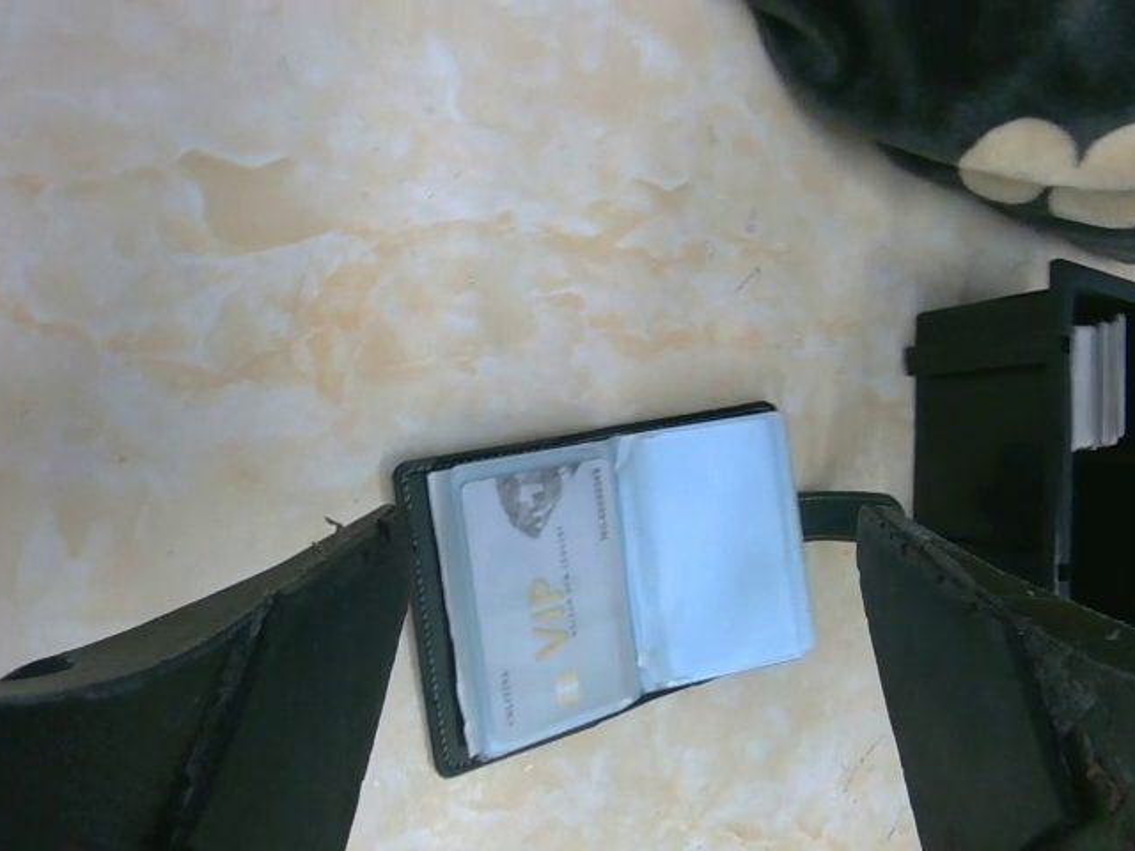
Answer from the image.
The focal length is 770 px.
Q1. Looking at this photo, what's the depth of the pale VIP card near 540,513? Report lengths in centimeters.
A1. 25.3cm

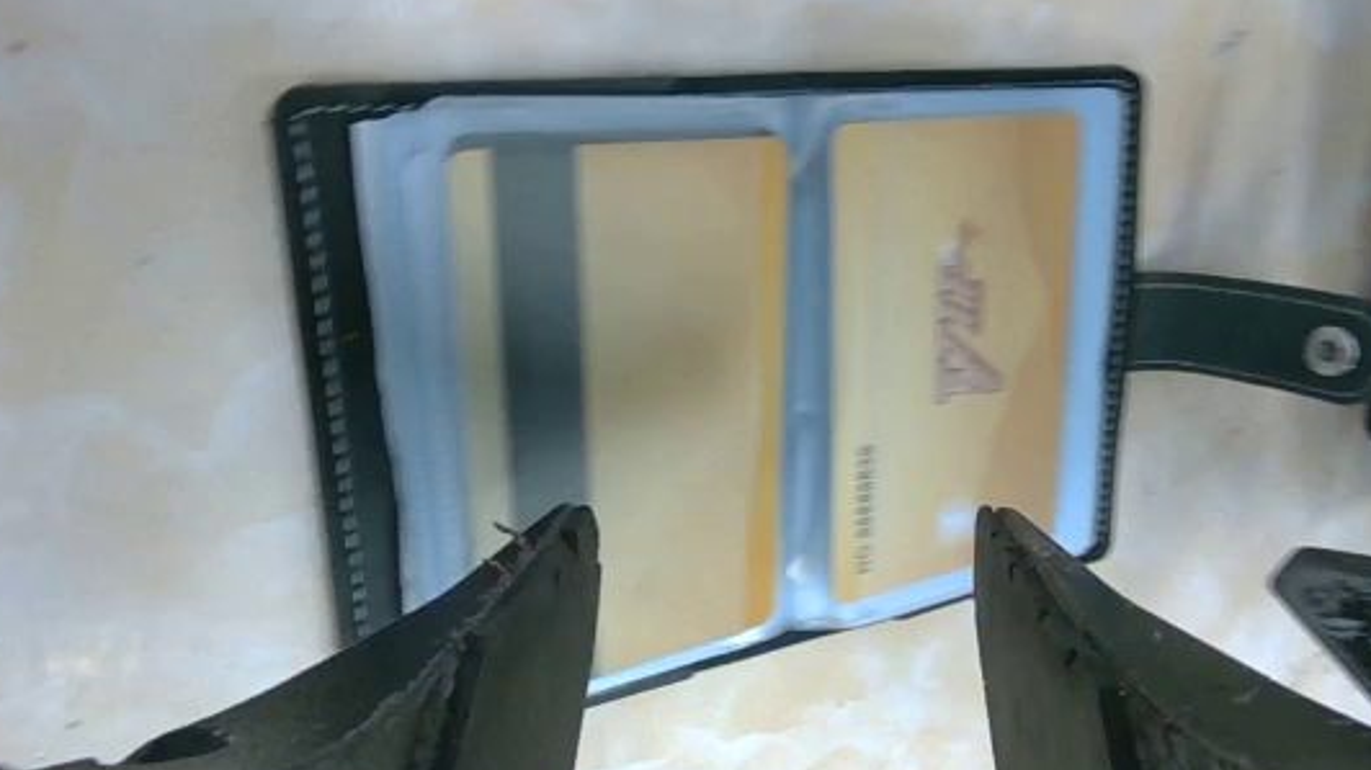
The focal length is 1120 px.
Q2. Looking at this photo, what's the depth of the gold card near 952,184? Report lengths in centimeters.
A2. 19.1cm

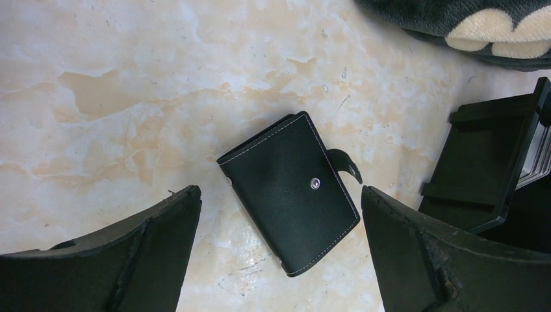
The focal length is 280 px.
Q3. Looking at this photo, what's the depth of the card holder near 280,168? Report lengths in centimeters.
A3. 20.1cm

